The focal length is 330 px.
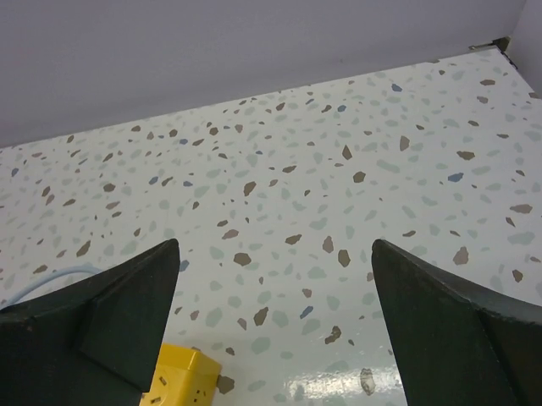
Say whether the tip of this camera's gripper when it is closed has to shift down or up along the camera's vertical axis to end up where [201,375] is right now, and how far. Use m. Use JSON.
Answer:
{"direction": "down", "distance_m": 0.121}

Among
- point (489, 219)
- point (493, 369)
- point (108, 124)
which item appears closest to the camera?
point (493, 369)

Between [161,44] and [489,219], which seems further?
[161,44]

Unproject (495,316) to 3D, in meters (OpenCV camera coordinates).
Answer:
(0.043, 0.022, 0.065)

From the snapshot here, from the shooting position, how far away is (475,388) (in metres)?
0.073

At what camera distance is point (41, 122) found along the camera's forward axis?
1.982 ft

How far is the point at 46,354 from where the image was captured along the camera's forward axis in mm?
66

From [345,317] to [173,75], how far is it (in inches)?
18.24

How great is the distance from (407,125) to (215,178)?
0.887 ft

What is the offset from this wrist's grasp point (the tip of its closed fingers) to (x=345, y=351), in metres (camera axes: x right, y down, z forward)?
(0.063, 0.113, 0.152)

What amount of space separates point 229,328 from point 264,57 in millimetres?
414

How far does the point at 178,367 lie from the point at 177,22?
45.5 cm

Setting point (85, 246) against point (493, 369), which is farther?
point (85, 246)

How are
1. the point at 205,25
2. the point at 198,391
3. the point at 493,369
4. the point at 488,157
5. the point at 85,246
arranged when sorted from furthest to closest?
the point at 205,25, the point at 85,246, the point at 488,157, the point at 198,391, the point at 493,369

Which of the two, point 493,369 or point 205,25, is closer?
point 493,369

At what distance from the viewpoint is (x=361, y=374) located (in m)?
0.288

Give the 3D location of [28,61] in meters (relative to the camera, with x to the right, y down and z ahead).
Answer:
(-0.386, -0.228, 0.510)

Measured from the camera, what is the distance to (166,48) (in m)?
0.509

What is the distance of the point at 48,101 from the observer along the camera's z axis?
0.570 m

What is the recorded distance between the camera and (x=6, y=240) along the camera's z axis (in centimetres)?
46.5

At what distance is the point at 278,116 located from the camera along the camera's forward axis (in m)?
0.509

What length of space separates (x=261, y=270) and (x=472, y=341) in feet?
0.989

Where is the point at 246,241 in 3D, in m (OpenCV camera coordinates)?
(-0.037, 0.039, 0.390)

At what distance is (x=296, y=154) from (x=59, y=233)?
344 millimetres

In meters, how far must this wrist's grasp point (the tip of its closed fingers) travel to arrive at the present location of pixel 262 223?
0.251

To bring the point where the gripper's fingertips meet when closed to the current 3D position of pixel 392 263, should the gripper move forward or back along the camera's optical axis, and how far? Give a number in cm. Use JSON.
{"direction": "back", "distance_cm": 2.6}

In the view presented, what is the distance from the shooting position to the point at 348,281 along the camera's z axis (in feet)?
1.113
